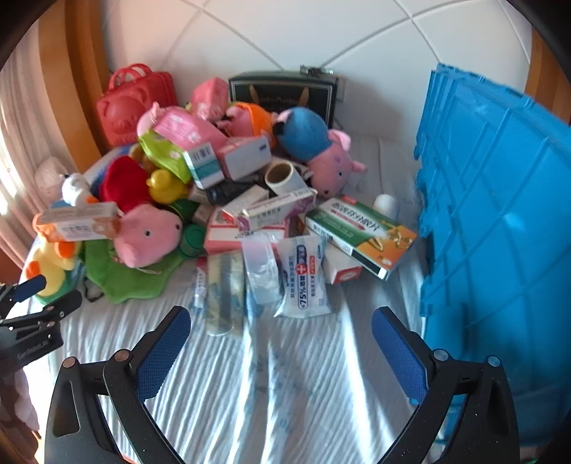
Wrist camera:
The point at (213, 92) vs the point at (265, 364), which is nearer the lens?
The point at (265, 364) is the nearer one.
The point at (310, 138) vs the point at (284, 55), which is nearer the lens?
The point at (310, 138) is the nearer one.
Distance, the point at (369, 420) to the point at (286, 297)?
They're about 18.8 centimetres apart.
i need the depth for the point at (369, 420)
About 17.8 centimetres.
